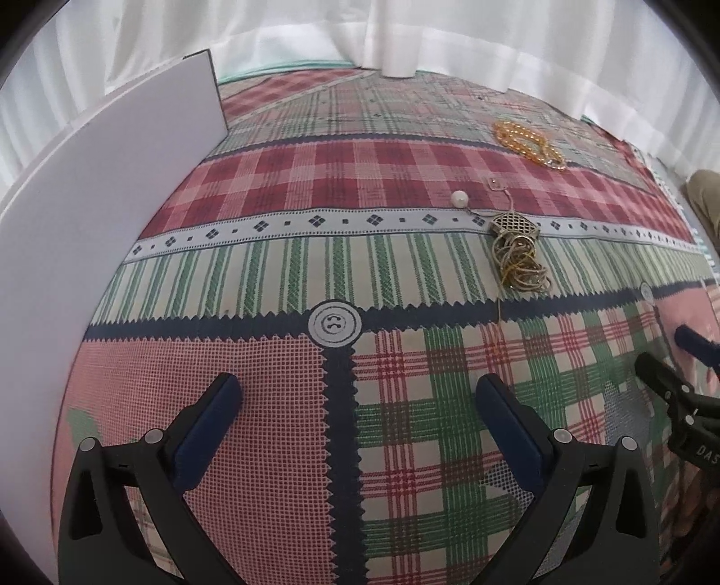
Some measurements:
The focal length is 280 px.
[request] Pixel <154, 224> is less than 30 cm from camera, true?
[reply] Yes
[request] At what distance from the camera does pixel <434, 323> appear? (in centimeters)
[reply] 11.9 cm
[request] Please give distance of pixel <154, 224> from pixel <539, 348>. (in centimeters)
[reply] 25.1 cm
